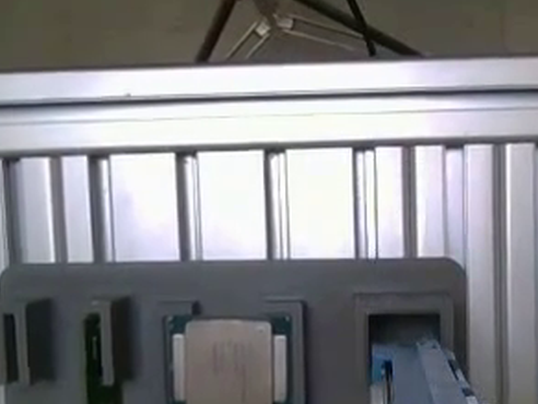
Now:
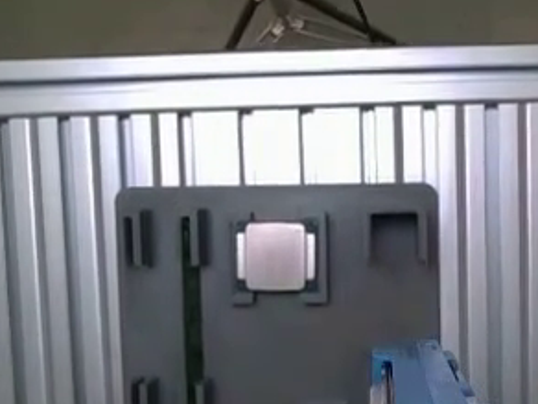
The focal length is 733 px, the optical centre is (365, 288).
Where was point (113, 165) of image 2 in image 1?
out of view
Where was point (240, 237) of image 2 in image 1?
[178, 339]
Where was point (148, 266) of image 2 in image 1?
[45, 380]
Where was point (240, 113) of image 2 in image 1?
[179, 155]
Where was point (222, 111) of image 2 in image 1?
[152, 153]
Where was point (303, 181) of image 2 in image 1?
[271, 255]
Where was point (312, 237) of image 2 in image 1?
[282, 340]
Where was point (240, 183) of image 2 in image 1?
[180, 257]
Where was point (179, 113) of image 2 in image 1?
[91, 156]
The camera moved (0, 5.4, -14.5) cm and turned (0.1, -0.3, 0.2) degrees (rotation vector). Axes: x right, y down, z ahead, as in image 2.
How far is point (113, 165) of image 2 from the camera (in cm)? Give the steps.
In image 1: out of view, so can't triangulate
Depth by eye: about 47.0 cm
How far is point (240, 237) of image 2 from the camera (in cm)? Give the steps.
In image 1: (178, 339)
Lens distortion: small
Corrected for the turn = (178, 339) rotated by (-0.1, 0.3, -0.2) degrees = (182, 341)
Disparity in y = 341 - 237 = 104 px
Pixels from centre = 341 - 288 = 53 px
Depth = (focal length * move down - pixels from centre * move ahead) / disparity = (733 * 5.4 - 53 * (-14.5)) / 104 = (3958.2 - (-768.5)) / 104 = 4726.7 / 104 = 45.4 cm
